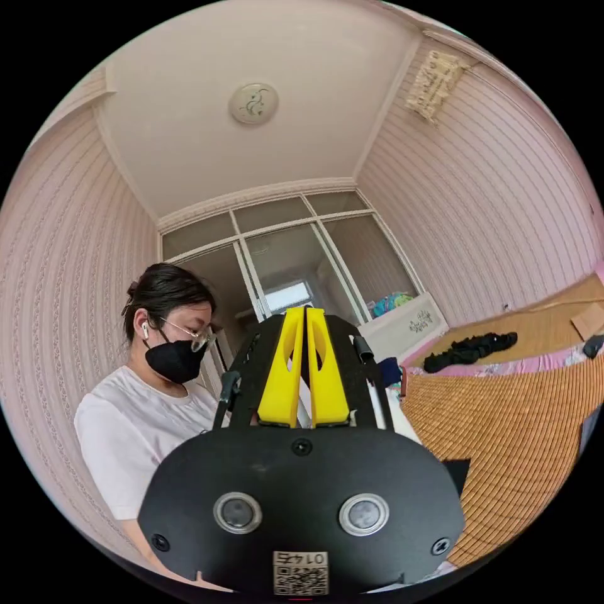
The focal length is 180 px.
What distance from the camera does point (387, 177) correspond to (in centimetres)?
173.4

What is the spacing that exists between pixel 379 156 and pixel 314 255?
5.387 ft

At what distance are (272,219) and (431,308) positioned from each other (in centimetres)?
214.3

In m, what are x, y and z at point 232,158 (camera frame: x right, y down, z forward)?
(-0.699, -1.508, 1.323)

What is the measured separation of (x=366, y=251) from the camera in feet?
6.991

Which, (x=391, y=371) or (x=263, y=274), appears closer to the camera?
(x=391, y=371)

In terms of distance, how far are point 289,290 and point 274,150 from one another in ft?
5.034

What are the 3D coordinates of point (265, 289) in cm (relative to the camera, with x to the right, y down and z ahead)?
(-34.9, -18.1, 169.2)

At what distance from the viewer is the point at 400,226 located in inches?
75.60

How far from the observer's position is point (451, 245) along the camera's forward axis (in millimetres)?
1406

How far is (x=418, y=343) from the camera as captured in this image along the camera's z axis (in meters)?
1.594

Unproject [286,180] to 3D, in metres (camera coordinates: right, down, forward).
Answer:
(-0.189, -1.599, 1.881)

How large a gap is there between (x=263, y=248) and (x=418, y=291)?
1.956 m

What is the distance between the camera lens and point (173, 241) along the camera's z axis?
1.671 metres

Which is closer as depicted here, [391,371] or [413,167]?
[391,371]

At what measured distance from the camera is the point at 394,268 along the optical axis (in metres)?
2.098

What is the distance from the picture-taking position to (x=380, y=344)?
1.553m

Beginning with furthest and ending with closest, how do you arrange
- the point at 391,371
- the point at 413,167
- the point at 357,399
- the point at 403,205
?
1. the point at 403,205
2. the point at 413,167
3. the point at 391,371
4. the point at 357,399

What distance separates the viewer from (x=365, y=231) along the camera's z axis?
2.161 meters

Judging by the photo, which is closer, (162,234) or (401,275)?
(162,234)

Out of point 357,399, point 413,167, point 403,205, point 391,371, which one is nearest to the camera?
point 357,399

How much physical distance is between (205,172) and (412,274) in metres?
2.675

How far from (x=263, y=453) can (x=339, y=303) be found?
182.2cm
